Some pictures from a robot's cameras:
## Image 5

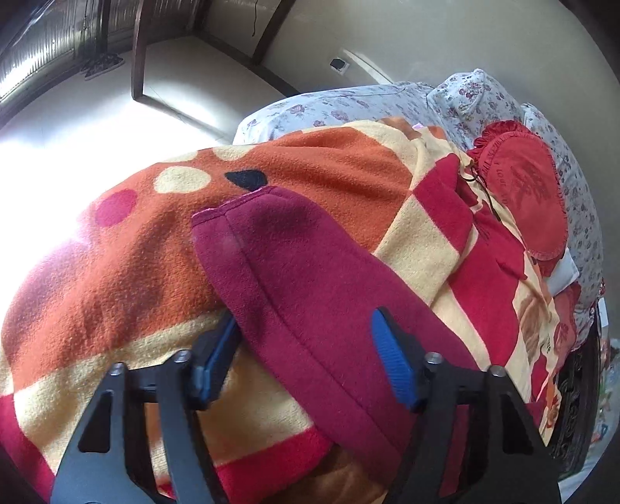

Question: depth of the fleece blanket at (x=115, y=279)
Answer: 3.4 inches

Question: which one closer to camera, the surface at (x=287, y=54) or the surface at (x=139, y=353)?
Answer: the surface at (x=139, y=353)

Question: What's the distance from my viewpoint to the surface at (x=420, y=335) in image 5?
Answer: 5.1 inches

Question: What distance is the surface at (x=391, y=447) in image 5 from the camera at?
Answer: 3.4 inches

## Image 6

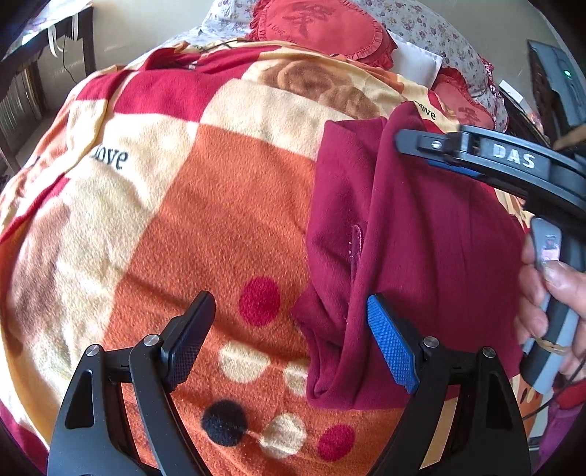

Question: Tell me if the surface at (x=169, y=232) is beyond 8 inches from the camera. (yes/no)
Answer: no

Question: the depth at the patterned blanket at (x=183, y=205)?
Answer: 5.7 inches

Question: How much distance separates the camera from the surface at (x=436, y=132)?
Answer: 12.6 inches

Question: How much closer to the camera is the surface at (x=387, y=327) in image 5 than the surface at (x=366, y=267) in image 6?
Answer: 1.0 inches

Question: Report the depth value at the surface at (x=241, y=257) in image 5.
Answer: 4.4 inches

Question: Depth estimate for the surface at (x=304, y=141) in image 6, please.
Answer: 6.7 inches

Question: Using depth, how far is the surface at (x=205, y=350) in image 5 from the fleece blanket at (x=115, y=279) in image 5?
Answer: 2.3 inches

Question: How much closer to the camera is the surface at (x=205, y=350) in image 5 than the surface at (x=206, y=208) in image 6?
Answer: 2.9 inches

